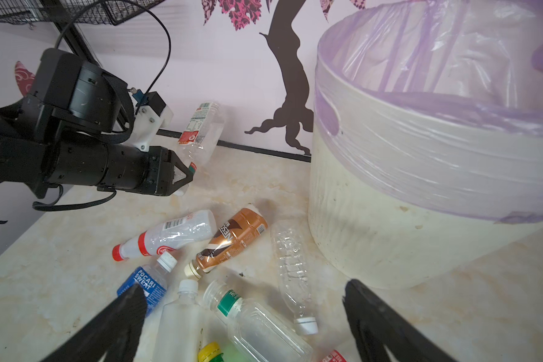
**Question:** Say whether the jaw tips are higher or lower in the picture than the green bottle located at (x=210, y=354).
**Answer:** higher

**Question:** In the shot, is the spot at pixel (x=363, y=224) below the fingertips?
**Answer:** no

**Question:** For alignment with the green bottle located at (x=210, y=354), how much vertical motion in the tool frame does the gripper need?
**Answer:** 9.2 inches down

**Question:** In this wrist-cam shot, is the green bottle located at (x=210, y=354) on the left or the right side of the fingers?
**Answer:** left

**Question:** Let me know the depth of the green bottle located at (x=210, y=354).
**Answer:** 10.7 inches

